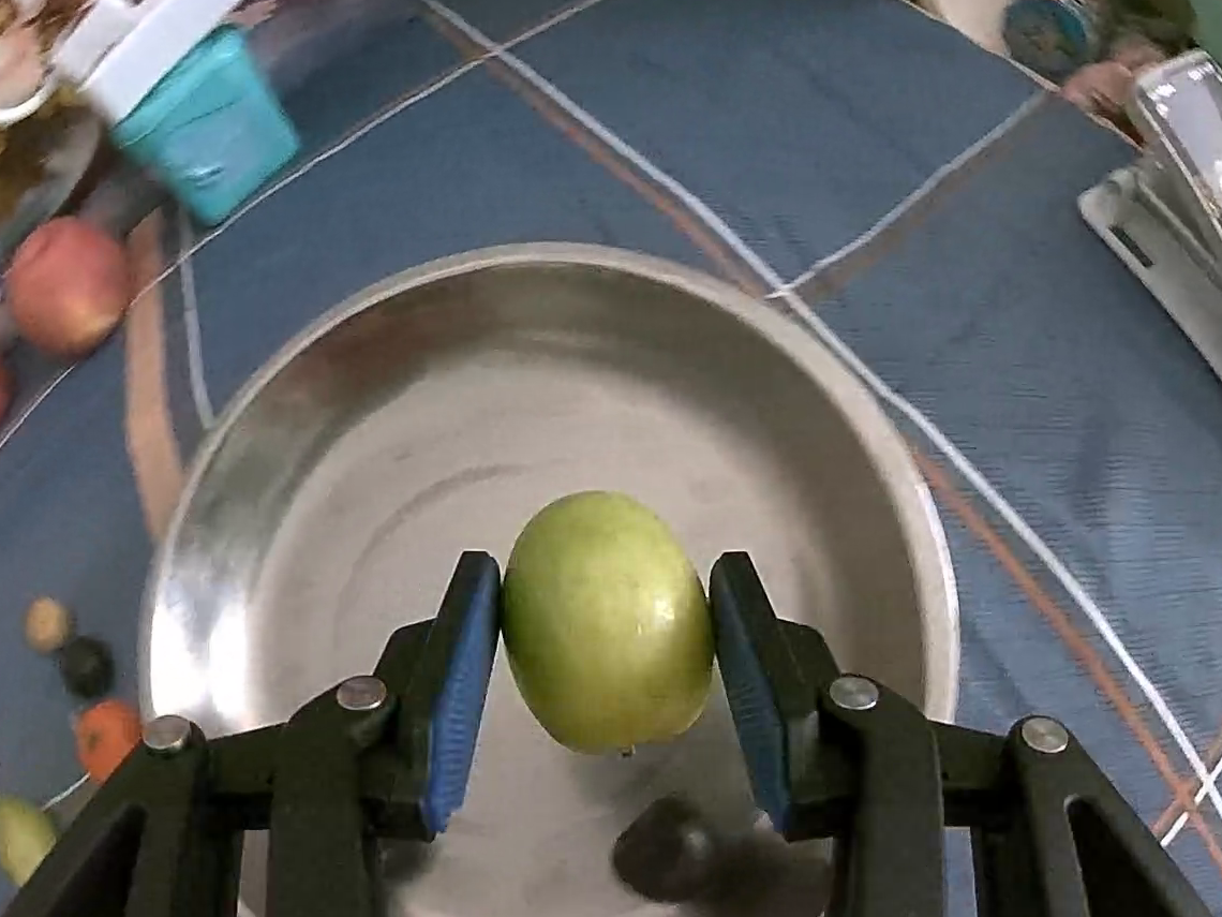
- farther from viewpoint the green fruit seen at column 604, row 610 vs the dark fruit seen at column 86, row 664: dark fruit
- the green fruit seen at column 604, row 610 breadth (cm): 4
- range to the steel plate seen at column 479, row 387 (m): 0.21
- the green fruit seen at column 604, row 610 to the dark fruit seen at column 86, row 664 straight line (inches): 9
